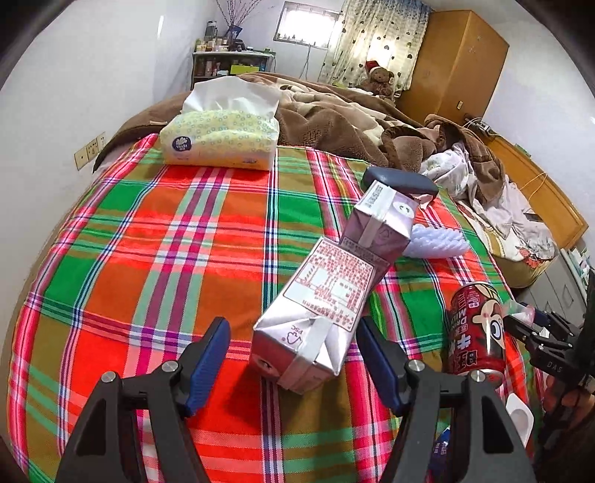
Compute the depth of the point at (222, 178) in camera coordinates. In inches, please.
9.1in

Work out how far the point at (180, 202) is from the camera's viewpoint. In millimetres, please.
194mm

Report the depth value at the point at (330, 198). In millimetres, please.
245mm

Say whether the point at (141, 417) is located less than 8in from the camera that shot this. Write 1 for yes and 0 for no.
1

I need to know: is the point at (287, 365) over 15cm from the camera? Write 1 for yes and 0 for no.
0

